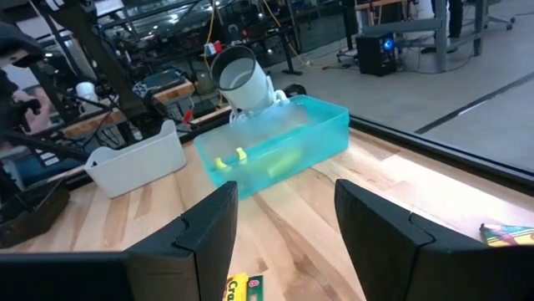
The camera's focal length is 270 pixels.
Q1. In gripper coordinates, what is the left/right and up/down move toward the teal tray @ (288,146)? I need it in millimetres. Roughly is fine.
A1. You'd move 24 mm to the right and 89 mm down.

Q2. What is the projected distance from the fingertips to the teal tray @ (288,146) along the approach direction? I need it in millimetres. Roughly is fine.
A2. Roughly 299 mm ahead of the tips.

